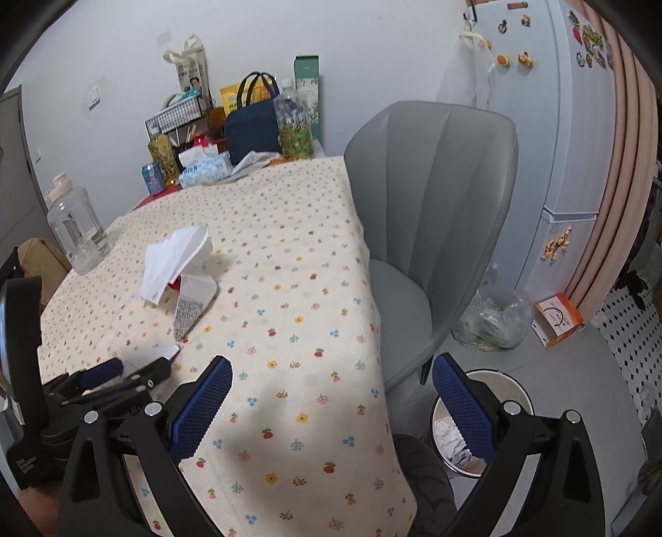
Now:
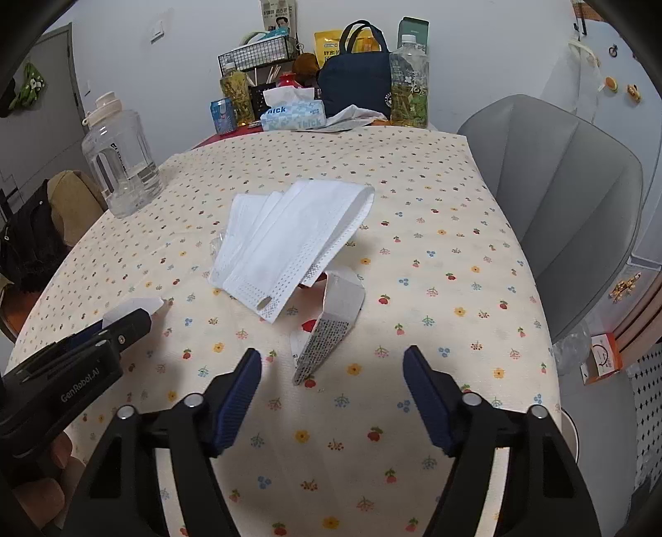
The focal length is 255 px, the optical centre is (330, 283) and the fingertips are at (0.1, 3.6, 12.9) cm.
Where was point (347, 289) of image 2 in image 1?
[199, 284]
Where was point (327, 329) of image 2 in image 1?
[186, 305]
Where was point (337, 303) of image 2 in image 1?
[191, 291]
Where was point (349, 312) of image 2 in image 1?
[202, 297]
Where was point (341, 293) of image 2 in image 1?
[194, 286]
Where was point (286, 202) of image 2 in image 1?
[169, 244]
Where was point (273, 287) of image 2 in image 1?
[158, 287]
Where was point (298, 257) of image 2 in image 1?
[170, 271]
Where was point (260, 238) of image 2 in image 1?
[157, 265]
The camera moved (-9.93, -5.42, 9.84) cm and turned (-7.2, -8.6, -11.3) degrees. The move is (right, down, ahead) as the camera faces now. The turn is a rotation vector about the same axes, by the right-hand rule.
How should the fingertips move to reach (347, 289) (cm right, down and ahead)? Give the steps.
Same point in image 1: (199, 284)
Lens distortion: too large to triangulate
Depth by eye ≈ 14.4 cm
Right of the camera = (x − centre x) × depth / focal length = (347 − 330) × 14.4 / 255 = 1.0 cm
Down from the camera = (y − centre y) × depth / focal length = (289 − 283) × 14.4 / 255 = 0.3 cm
From the fingertips = (right, down, depth) − fingertips = (1.0, 0.3, 14.4) − (0.1, 3.6, 12.9) = (0.9, -3.3, 1.5) cm
If I closed now, would that point be between the fingertips? no
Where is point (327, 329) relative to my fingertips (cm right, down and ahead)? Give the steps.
Same point in image 1: (186, 305)
Lens distortion: too large to triangulate
Depth by eye ≈ 12.9 cm
Right of the camera = (x − centre x) × depth / focal length = (327 − 330) × 12.9 / 255 = -0.2 cm
Down from the camera = (y − centre y) × depth / focal length = (329 − 283) × 12.9 / 255 = 2.3 cm
From the fingertips = (right, down, depth) − fingertips = (-0.2, 2.3, 12.9) − (0.1, 3.6, 12.9) = (-0.3, -1.3, 0.0) cm
If I closed now, would that point be between the fingertips? maybe
